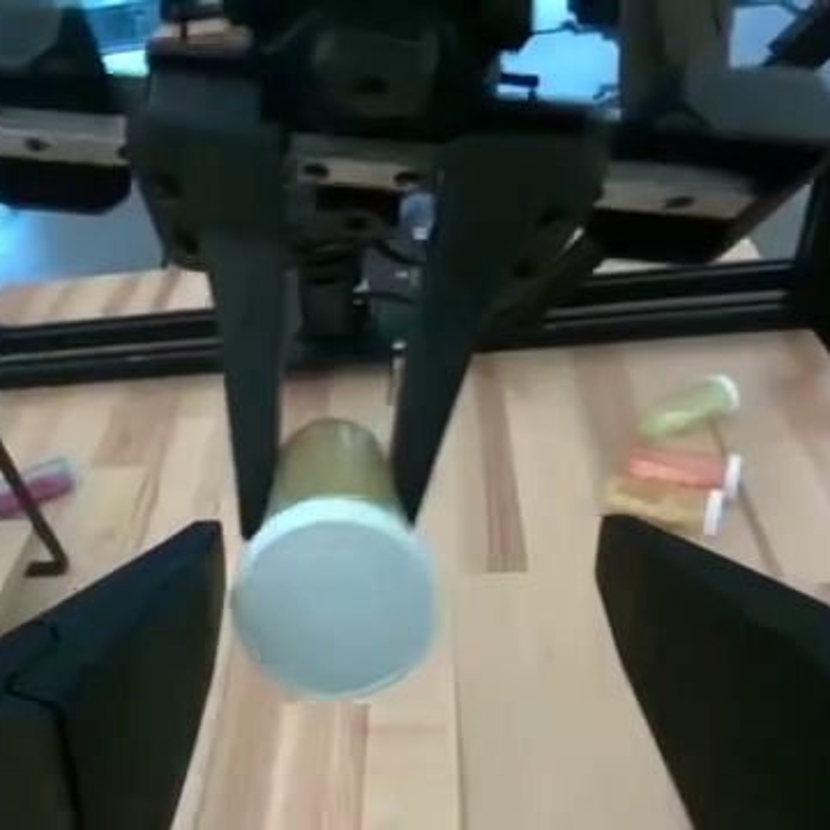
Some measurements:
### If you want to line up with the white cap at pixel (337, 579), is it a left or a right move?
Left.

